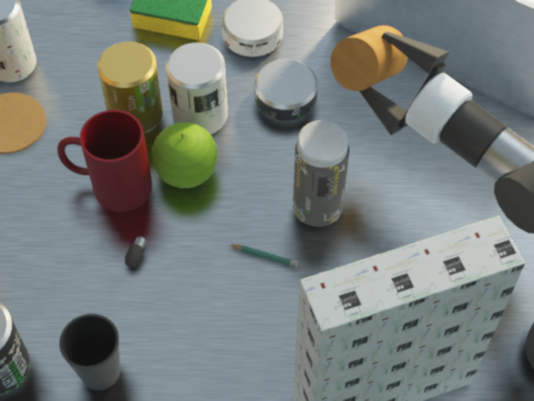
Between the can at column 252, row 27 and the box at column 405, row 317, which is nearer the lens?
the box
How distant is the jar at column 319, row 173 from the spot at column 451, row 119?
6.4 inches
Judging by depth only, is the jar at column 319, row 173 nearer to the viewer than the spot at column 68, row 56? Reply YES or NO.
YES
What depth would a depth sensor at the camera report for the spot at column 294, row 132?
54.0 inches
In this picture, how far from the camera is the spot at column 309, row 209?
49.5 inches
How far would I have to move to get from the box at column 405, row 317 to the can at column 252, row 27 in a straight line?
24.0 inches
How far away from the viewer does the spot at column 451, row 119 sit?
44.8 inches
What's the camera's distance to the spot at column 390, row 126?
46.9 inches
